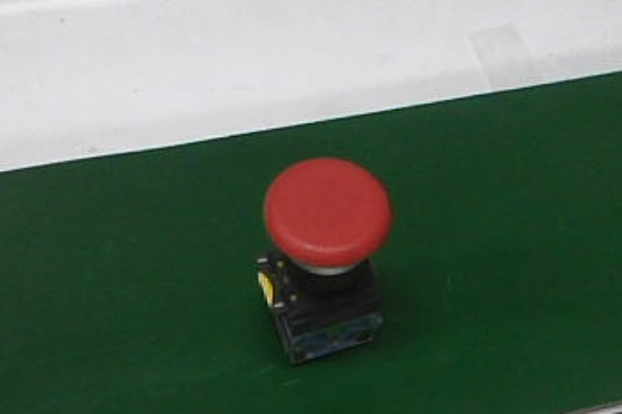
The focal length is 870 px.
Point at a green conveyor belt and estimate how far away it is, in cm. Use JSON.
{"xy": [22, 354], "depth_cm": 31.1}
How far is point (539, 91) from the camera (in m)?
0.382
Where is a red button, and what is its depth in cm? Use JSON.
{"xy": [328, 213], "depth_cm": 25.1}
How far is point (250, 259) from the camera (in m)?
0.335
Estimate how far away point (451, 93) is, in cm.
46.9
